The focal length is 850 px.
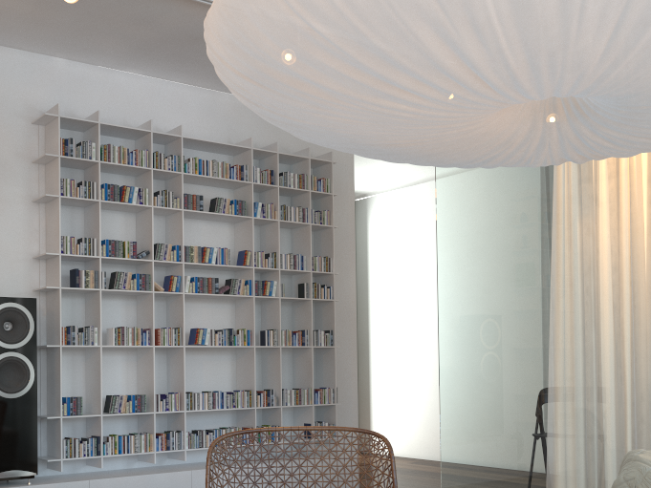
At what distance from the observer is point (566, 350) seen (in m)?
3.15

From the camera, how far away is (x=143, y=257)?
5.17m

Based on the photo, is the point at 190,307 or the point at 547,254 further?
the point at 190,307

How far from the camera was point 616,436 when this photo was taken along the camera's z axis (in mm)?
2953

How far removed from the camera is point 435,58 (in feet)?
4.96

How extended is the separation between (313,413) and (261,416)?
1.16 ft

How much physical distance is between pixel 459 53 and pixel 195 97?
436 cm

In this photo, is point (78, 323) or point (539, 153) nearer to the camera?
point (539, 153)

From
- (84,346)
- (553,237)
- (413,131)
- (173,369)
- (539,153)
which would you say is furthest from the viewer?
(173,369)

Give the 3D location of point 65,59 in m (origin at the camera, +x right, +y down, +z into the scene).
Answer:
(-1.55, -1.09, 5.15)

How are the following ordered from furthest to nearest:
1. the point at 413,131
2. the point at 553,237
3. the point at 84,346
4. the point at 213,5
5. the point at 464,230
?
the point at 84,346 → the point at 464,230 → the point at 553,237 → the point at 413,131 → the point at 213,5

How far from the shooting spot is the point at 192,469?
195 inches

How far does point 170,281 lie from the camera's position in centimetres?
515

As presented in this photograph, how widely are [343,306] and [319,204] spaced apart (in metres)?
0.76

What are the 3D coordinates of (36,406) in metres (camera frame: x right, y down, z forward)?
(-1.55, 0.87, 4.42)

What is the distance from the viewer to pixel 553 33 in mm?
1423

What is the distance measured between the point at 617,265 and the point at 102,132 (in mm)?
3279

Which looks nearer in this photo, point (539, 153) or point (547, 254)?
point (539, 153)

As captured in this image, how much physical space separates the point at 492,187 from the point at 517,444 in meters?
1.04

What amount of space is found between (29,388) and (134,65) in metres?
2.08

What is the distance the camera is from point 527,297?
332 cm

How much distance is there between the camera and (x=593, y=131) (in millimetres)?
1975

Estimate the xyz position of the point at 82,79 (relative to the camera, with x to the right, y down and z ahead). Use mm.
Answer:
(-1463, -982, 5202)
